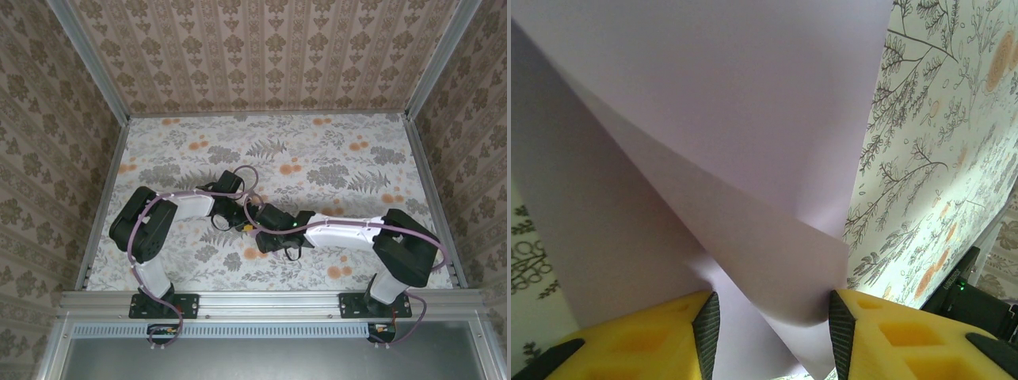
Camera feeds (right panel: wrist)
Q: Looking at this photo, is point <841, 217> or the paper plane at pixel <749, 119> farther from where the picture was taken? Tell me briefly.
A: As for point <841, 217> and the paper plane at pixel <749, 119>, the farther away is point <841, 217>.
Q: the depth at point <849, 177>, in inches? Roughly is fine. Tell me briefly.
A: Relative to the camera, point <849, 177> sits at a depth of 5in.
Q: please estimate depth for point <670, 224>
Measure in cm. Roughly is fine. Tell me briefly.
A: Along the camera's viewing axis, point <670, 224> is 7cm out.
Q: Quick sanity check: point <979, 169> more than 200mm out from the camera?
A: Yes.
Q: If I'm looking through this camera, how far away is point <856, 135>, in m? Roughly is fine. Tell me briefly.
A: Seen from the camera, point <856, 135> lies at a depth of 0.12m.
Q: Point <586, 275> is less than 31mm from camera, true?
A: No.
